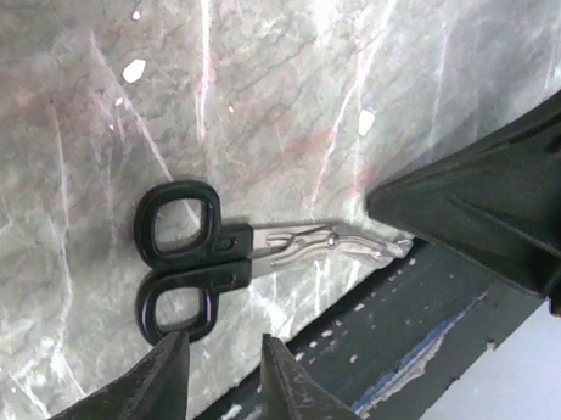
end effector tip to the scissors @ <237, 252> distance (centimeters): 6
